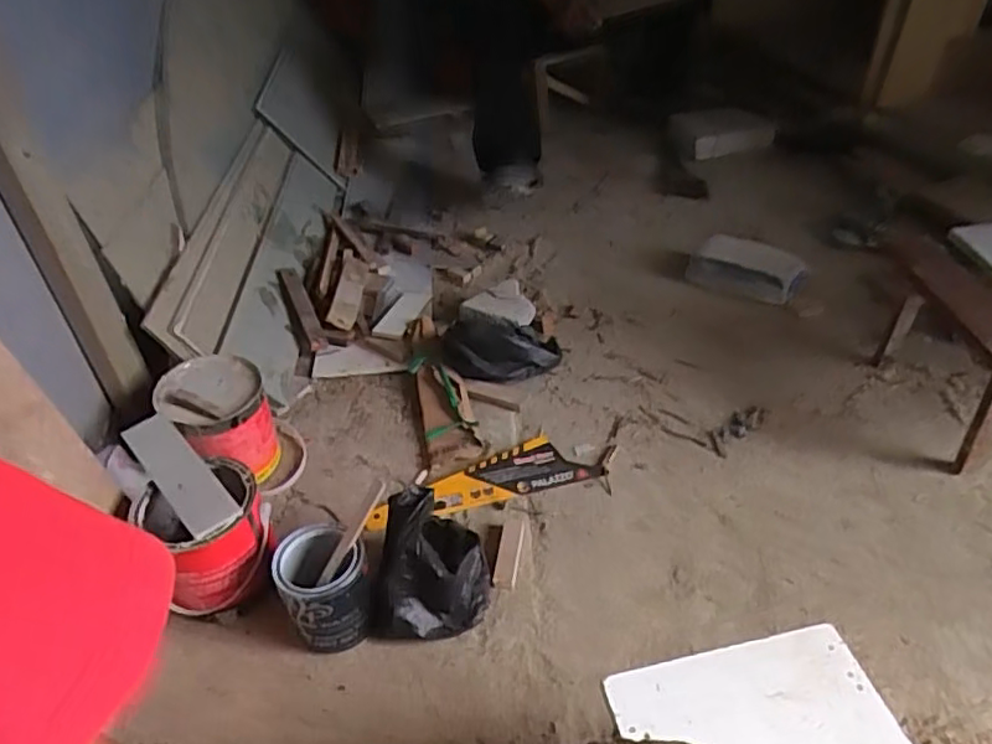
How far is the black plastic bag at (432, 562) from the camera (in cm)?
91.1
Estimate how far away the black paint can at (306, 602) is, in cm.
89.3
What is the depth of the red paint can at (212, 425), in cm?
109.8
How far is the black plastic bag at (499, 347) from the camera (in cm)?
127.6
